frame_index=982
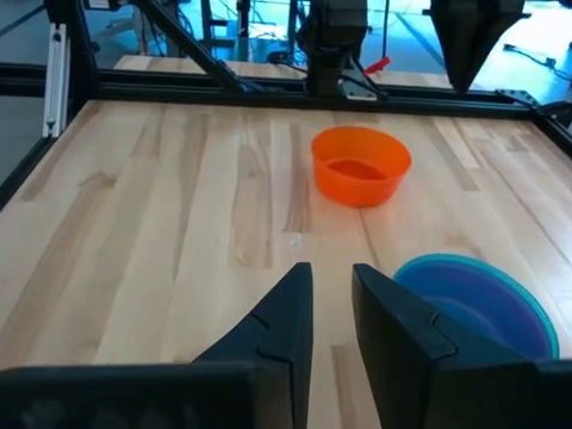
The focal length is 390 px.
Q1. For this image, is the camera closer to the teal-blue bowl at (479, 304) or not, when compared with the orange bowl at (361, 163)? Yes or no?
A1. Yes.

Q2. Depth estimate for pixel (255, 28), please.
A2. Approximately 343.5 cm.

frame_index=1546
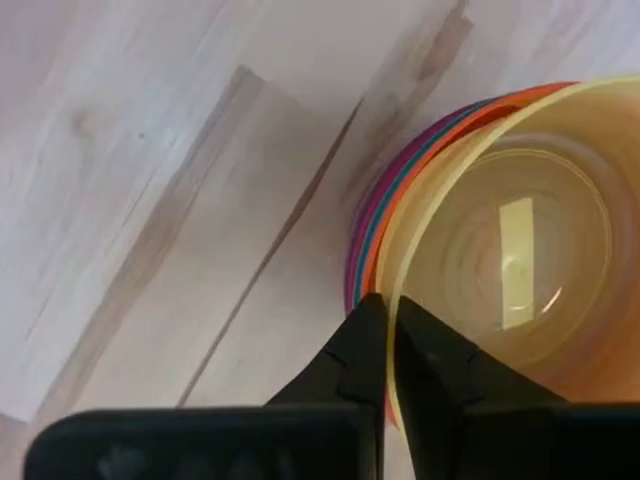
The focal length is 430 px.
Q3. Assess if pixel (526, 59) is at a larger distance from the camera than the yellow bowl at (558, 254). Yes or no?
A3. Yes.

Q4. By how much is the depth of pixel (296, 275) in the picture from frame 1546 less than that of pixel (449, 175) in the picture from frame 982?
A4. 33.2 cm.

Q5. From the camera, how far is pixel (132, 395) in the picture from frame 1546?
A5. Approximately 17.5 cm.

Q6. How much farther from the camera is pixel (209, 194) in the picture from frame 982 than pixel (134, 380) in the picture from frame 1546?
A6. 27.4 cm.

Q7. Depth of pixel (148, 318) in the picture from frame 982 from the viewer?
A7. Approximately 32.0 cm.

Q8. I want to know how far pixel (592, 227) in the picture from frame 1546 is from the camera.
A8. Approximately 14.0 cm.

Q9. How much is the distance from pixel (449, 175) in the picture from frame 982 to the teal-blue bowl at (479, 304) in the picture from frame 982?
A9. Approximately 24.8 cm.

